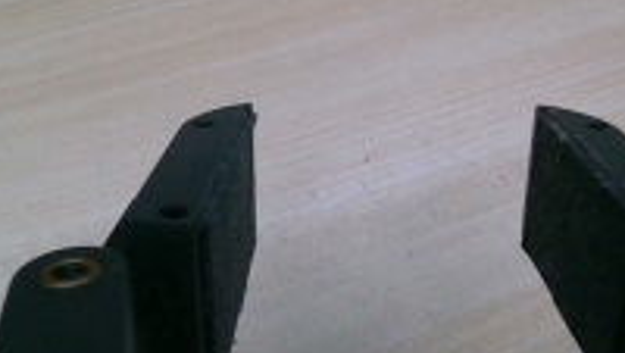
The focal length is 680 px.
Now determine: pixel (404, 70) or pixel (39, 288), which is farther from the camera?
pixel (404, 70)
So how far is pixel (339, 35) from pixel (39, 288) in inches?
4.8
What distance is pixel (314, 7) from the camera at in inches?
7.2
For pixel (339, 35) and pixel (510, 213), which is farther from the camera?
pixel (339, 35)
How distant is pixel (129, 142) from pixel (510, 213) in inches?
3.5
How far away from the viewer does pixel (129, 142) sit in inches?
6.1
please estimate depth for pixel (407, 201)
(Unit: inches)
6.0
